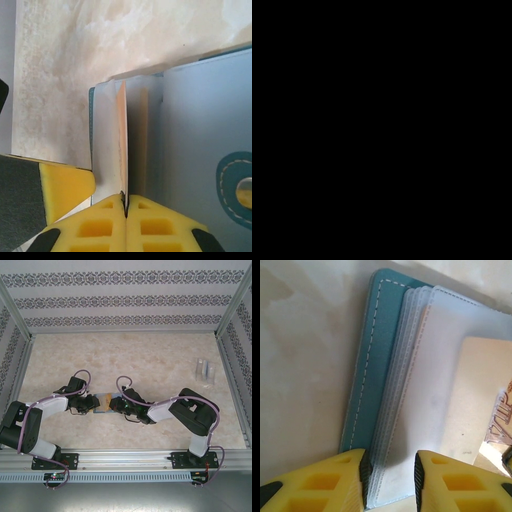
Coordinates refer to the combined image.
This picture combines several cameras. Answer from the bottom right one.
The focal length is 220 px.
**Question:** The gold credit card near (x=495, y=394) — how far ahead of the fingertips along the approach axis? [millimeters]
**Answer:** The gold credit card near (x=495, y=394): 25 mm.

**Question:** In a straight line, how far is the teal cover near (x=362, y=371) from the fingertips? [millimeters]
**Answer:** About 41 mm.

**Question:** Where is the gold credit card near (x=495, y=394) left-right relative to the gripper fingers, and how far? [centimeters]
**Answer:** For the gold credit card near (x=495, y=394): 5 cm right.

